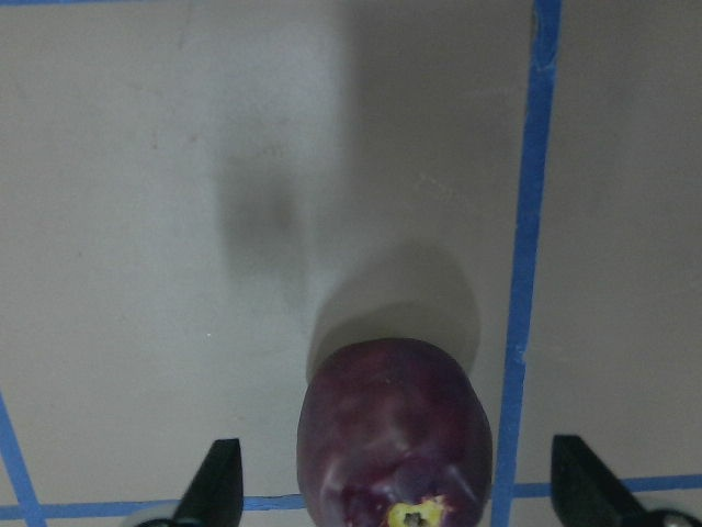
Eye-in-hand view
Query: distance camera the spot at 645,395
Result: Depth: 23.3 cm.
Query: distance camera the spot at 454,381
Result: Depth: 17.9 cm.
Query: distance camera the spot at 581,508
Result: Depth: 12.5 cm.
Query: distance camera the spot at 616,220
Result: Depth: 20.1 cm.
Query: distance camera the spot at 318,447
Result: Depth: 16.8 cm.
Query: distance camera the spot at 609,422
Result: Depth: 23.7 cm.
